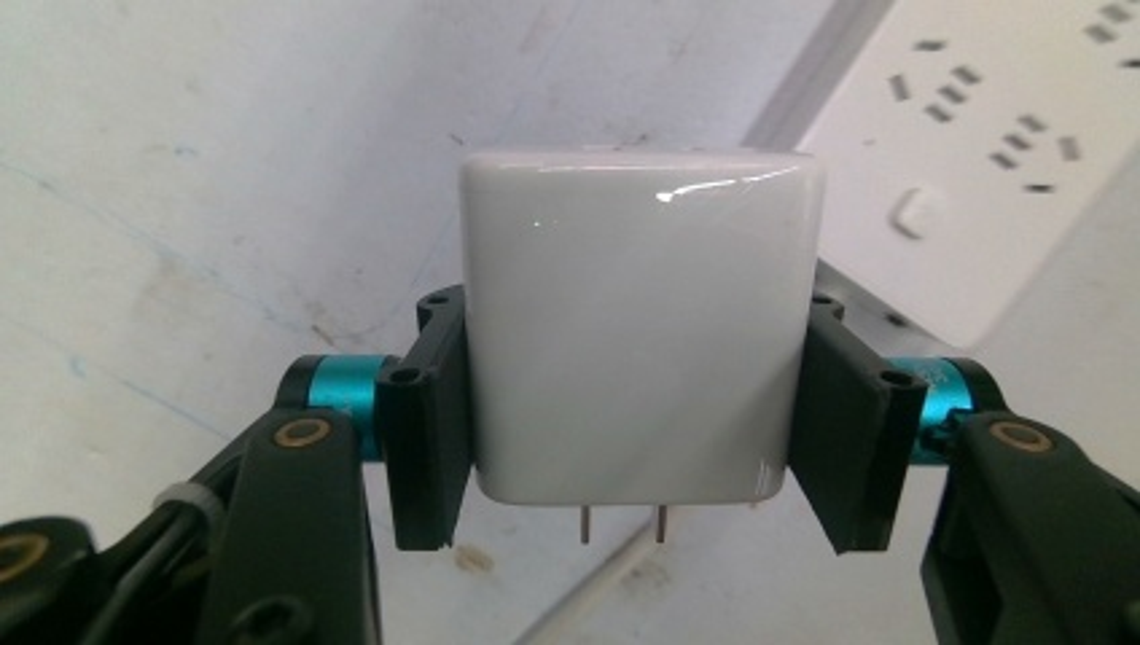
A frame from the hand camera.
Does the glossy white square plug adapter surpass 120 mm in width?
nope

